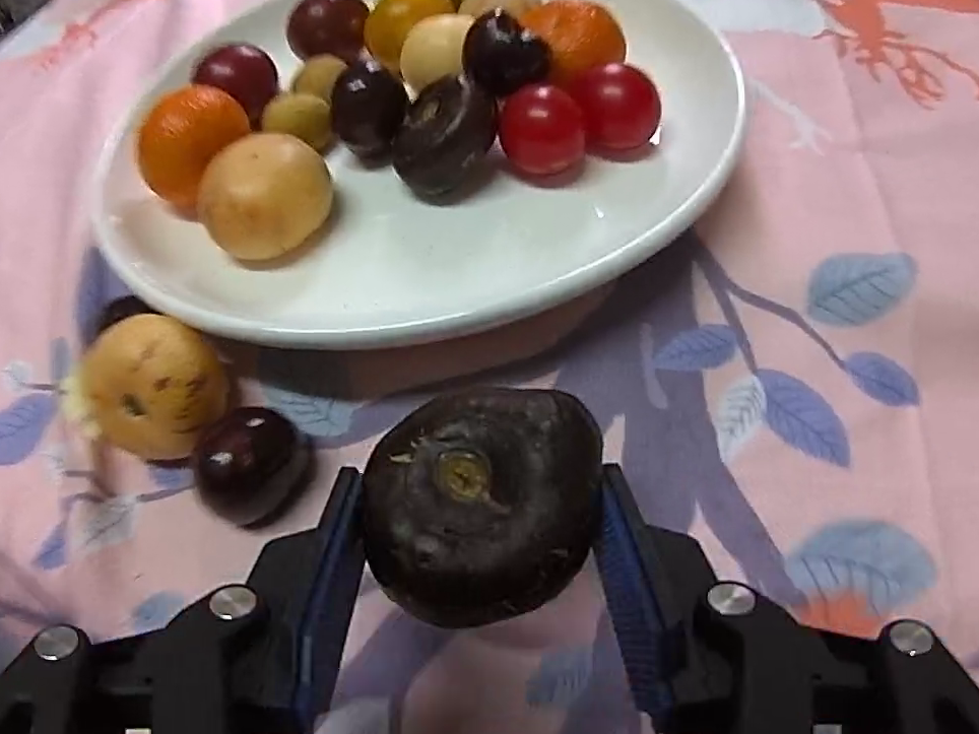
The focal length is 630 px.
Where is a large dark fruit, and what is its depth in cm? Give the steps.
Location: (483, 484)
Edge pixels: (362, 508), (599, 508)
Apparent size = 599 − 362 = 237 px
True size ≈ 4.2 cm
Depth = focal length × true size / apparent size = 630 × 4.2 / 237 = 11.2 cm
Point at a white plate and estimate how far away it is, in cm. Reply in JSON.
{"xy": [399, 269], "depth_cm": 19.7}
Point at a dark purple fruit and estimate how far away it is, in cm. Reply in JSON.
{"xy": [252, 457], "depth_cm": 14.3}
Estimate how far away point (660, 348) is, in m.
0.176
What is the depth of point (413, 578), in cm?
10.1
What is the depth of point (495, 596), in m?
0.099
